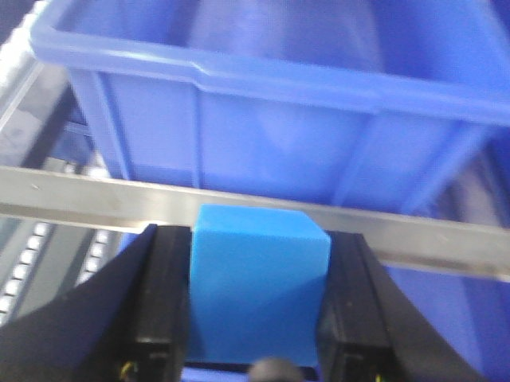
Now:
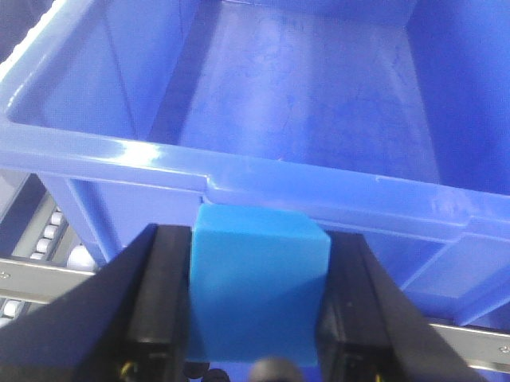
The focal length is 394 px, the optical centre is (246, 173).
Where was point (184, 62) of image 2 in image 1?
[174, 24]
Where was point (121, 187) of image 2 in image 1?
[132, 82]
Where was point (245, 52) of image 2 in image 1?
[227, 16]
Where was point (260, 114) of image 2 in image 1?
hidden
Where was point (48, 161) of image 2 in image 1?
[80, 55]
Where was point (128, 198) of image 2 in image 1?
[137, 94]
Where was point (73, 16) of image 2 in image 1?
out of view
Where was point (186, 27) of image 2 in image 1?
out of view
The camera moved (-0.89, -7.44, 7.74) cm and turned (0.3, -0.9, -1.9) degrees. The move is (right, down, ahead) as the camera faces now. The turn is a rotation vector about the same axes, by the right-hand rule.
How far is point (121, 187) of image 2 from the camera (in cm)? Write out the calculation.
Same point in image 1: (132, 82)
Lens distortion: small
With the camera's turn undone = (132, 82) rotated by (-0.3, 0.9, 1.9) degrees = (142, 81)
Disparity in y = 81 - 187 = -106 px
Pixels from centre = 81 - 173 = -92 px
Depth = (focal length * move down - pixels from centre * move ahead) / disparity = (394 * (-7.44) - (-92) * 7.74) / (-106) = (-2931.36 - (-712.08)) / (-106) = -2219.28 / (-106) = 20.9 cm
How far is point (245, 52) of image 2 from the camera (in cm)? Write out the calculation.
Same point in image 1: (227, 16)
Lens distortion: small
With the camera's turn undone = (227, 16) rotated by (-0.3, 0.9, 1.9) degrees = (238, 18)
Disparity in y = 18 - 52 = -34 px
Pixels from centre = 18 - 173 = -155 px
Depth = (focal length * move down - pixels from centre * move ahead) / disparity = (394 * (-7.44) - (-155) * 7.74) / (-34) = (-2931.36 - (-1199.7)) / (-34) = -1731.66 / (-34) = 50.9 cm
